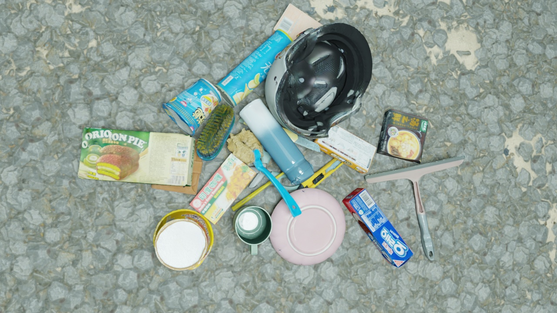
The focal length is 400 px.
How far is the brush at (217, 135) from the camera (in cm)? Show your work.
Edge pixels: (230, 105), (201, 158)
Real span across the view ≈ 14.0 cm
Apparent span = √((230 − 201)² + (158 − 105)²) = 60 px
Distance = focal length × real span / apparent span = 400 × 14.0 / 60 = 93.3 cm
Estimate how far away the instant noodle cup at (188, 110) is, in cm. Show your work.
Edge pixels: (212, 84), (175, 122)
Real span across the view ≈ 12.4 cm
Apparent span = √((212 − 175)² + (122 − 84)²) = 53 px
Distance = focal length × real span / apparent span = 400 × 12.4 / 53 = 93.6 cm
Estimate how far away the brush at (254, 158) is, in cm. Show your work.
Edge pixels: (229, 137), (301, 212)
Real span across the view ≈ 23.9 cm
Apparent span = √((301 − 229)² + (212 − 137)²) = 104 px
Distance = focal length × real span / apparent span = 400 × 23.9 / 104 = 91.9 cm
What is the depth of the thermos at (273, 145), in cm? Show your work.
Edge pixels: (247, 104), (305, 180)
Real span across the view ≈ 22.2 cm
Apparent span = √((305 − 247)² + (180 − 104)²) = 96 px
Distance = focal length × real span / apparent span = 400 × 22.2 / 96 = 92.5 cm
